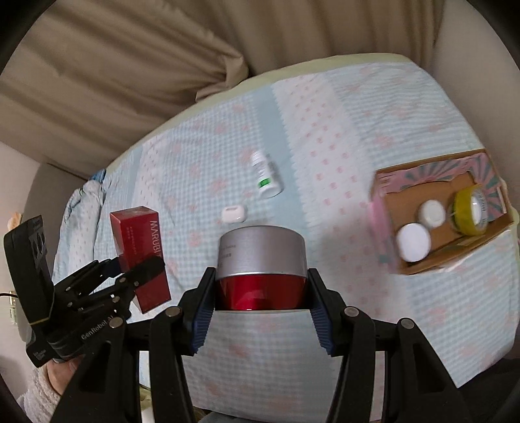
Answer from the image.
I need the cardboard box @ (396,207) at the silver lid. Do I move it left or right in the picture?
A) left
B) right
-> A) left
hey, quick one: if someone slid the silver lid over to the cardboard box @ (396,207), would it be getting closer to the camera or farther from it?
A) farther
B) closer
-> A) farther
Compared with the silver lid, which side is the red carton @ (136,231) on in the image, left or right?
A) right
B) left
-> B) left
